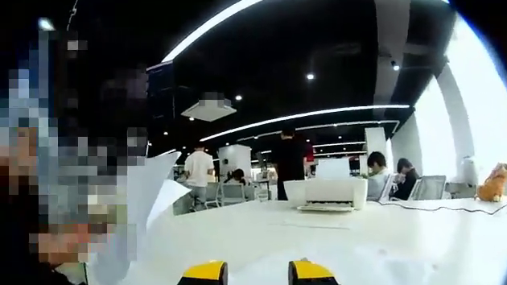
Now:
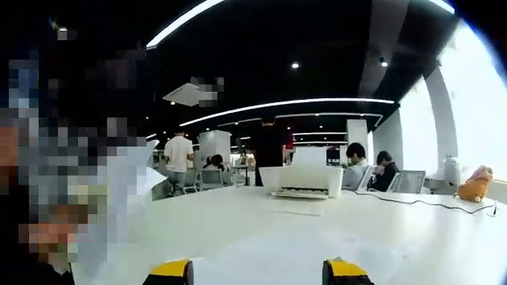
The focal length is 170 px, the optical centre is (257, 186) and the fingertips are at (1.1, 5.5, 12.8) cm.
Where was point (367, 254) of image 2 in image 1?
[397, 266]
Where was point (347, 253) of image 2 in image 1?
[377, 265]
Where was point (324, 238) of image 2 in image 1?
[353, 251]
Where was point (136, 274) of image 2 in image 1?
out of view
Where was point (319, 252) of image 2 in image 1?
[347, 265]
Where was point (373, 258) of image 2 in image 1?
[403, 269]
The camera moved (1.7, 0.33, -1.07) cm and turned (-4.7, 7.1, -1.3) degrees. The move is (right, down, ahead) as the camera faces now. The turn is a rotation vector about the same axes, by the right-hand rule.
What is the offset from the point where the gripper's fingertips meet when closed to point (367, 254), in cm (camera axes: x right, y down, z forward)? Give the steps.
Same point in image 1: (397, 266)
Lens distortion: too large to triangulate
Estimated depth ≈ 23.4 cm
Right of the camera ≈ 19.3 cm
Down from the camera ≈ 12.0 cm
Offset = (right, down, depth) − fingertips = (19.3, 12.0, 23.4) − (1.1, 5.5, 12.8) = (18.2, 6.5, 10.6) cm
Between the fingers? no
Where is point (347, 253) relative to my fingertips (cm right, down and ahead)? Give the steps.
Same point in image 1: (377, 265)
Lens distortion: too large to triangulate
Estimated depth ≈ 25.4 cm
Right of the camera ≈ 16.0 cm
Down from the camera ≈ 11.9 cm
Offset = (right, down, depth) − fingertips = (16.0, 11.9, 25.4) − (1.1, 5.5, 12.8) = (14.9, 6.4, 12.6) cm
Between the fingers? no
